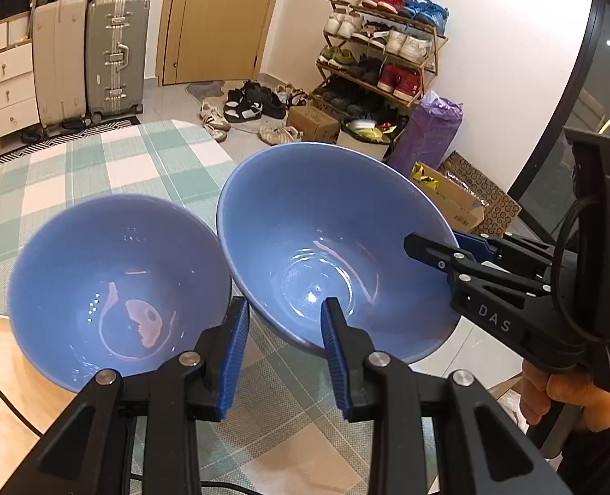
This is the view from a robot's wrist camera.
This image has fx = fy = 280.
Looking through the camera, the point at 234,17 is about 205 centimetres away.
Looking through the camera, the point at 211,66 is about 234 centimetres away.
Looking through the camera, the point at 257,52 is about 254 centimetres away.
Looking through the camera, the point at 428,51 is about 151 centimetres away.
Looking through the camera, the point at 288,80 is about 263 centimetres away.
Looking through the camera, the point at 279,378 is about 29 centimetres away.
